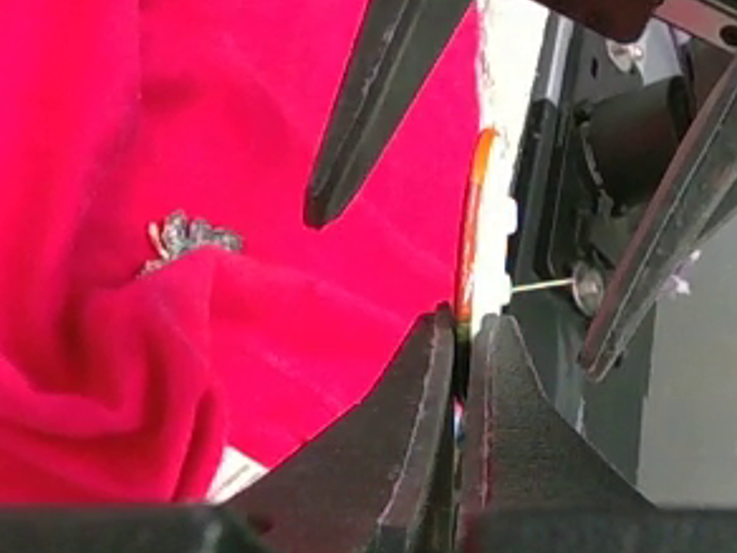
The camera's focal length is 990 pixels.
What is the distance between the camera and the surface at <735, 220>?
27.7 inches.

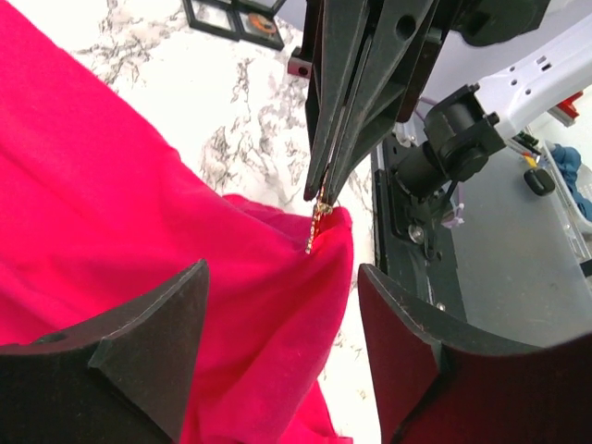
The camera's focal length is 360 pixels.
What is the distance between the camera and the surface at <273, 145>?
16.6 inches.

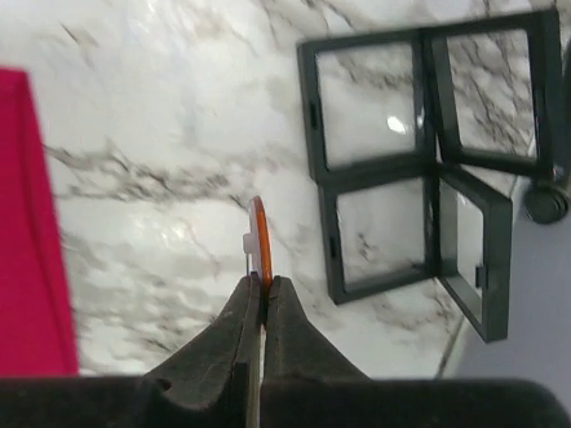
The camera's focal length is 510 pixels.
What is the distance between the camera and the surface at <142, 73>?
8.7 inches.

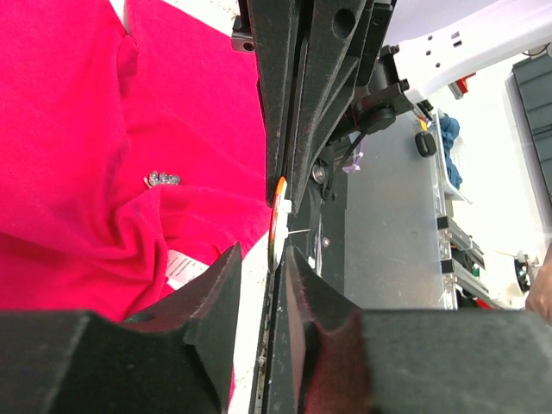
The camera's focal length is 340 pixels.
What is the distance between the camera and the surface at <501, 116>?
93.2 inches.

